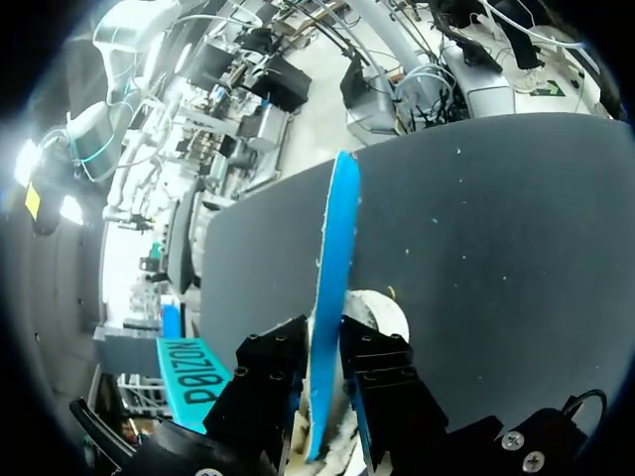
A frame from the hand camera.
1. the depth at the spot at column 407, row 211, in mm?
About 174 millimeters.
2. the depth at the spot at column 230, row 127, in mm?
About 1693 millimeters.
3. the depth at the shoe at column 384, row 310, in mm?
About 150 millimeters.
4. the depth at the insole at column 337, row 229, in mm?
About 94 millimeters.
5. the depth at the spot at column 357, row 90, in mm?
About 787 millimeters.
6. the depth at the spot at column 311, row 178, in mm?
About 275 millimeters.
